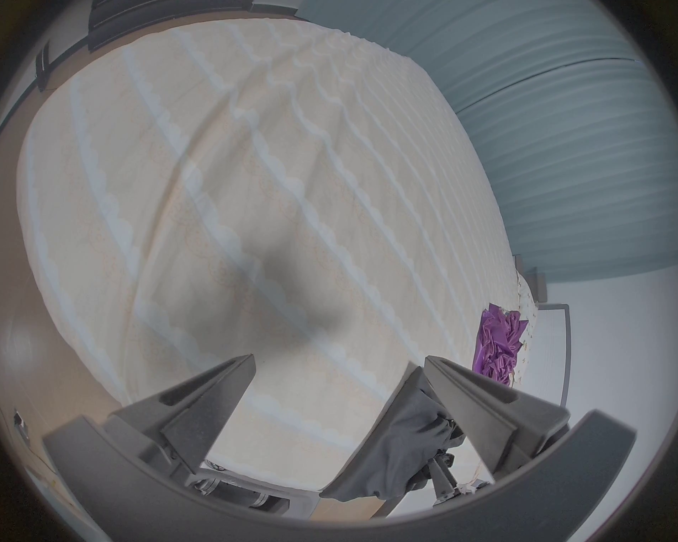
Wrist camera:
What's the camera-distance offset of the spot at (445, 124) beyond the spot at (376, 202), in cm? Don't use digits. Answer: Twenty-eight centimetres.
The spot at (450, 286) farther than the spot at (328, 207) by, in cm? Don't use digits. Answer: Fourteen centimetres.
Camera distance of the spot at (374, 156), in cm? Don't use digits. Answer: Twenty-three centimetres.
